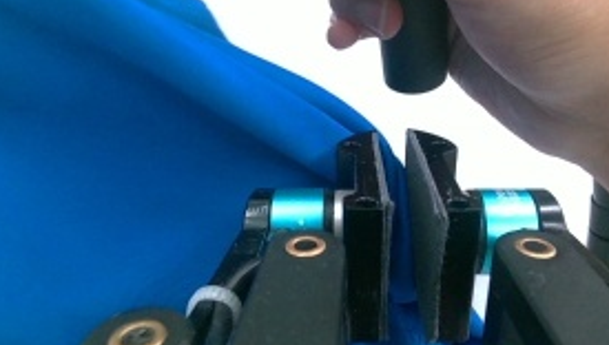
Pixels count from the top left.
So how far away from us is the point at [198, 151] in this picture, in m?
0.166m.

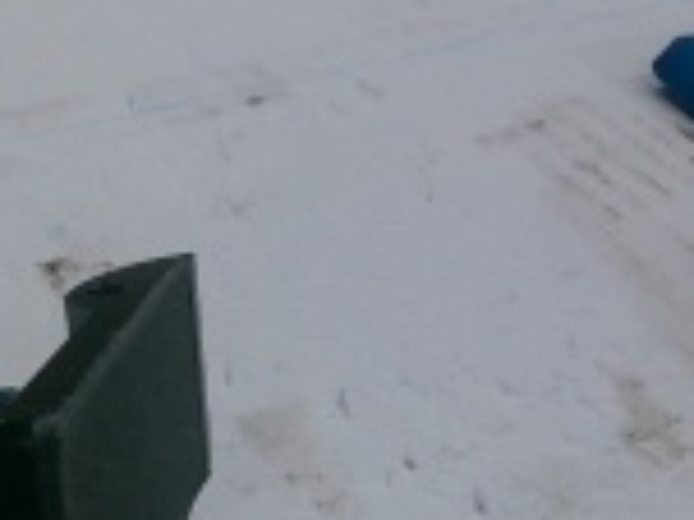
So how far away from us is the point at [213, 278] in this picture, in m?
0.195m.

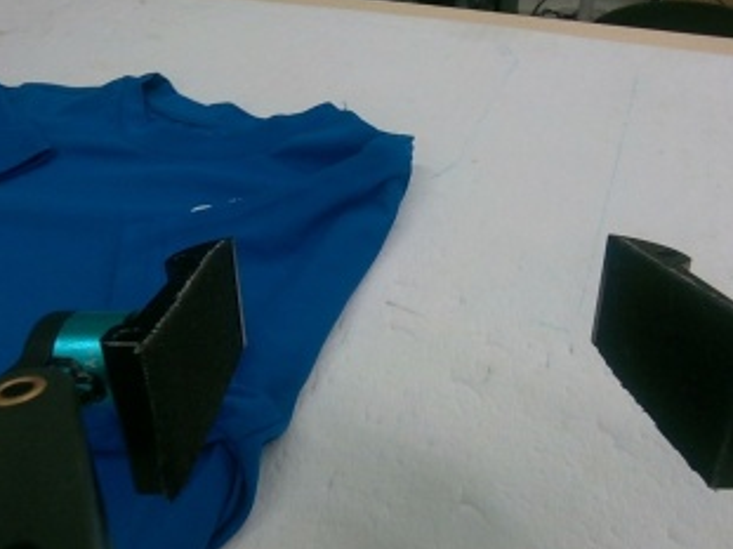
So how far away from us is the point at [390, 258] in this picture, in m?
0.210m.

